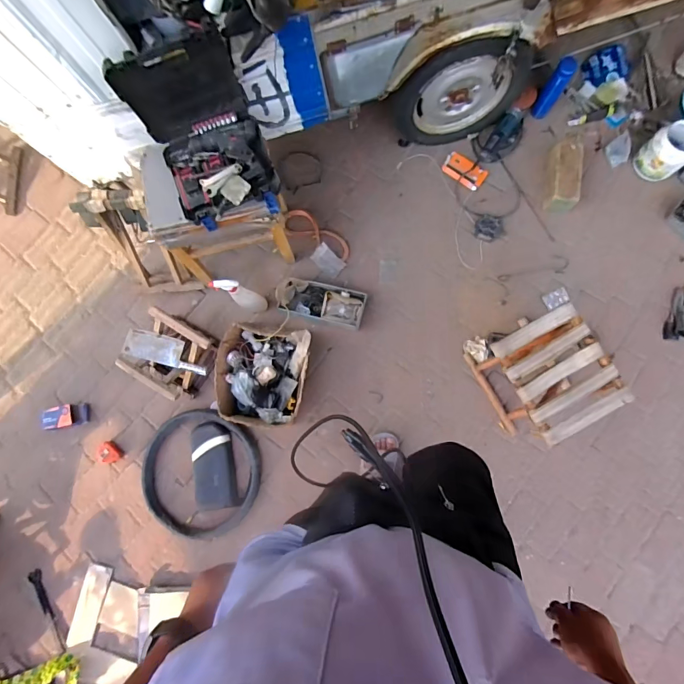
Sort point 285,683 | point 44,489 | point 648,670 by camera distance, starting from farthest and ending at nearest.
point 44,489 → point 648,670 → point 285,683

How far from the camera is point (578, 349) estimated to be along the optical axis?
1.079 meters

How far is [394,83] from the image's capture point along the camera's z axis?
1095 mm

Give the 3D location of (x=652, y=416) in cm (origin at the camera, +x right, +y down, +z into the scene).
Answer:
(103.9, 24.8, 129.9)

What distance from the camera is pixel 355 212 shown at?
56.94 inches

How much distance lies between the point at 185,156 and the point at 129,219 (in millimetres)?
357

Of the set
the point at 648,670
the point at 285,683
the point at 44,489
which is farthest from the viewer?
the point at 44,489

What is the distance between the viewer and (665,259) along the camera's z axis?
1.324m

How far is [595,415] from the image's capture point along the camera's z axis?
1031 millimetres

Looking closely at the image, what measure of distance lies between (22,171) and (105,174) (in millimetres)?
704

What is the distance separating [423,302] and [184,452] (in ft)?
3.287

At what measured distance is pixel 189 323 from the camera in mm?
1436

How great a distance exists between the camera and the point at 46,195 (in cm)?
153.2

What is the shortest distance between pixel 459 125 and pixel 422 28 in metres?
0.468

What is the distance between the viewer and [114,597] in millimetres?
1330

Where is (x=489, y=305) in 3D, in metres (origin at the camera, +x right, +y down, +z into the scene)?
(0.522, -0.129, 1.376)

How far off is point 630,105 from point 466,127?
0.597 m

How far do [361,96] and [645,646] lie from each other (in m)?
1.848

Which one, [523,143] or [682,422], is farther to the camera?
[523,143]

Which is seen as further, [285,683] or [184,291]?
[184,291]

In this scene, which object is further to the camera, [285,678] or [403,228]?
[403,228]

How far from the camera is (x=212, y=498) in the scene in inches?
51.90

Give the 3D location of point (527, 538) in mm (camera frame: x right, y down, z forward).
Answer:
(605, 637, 1262)
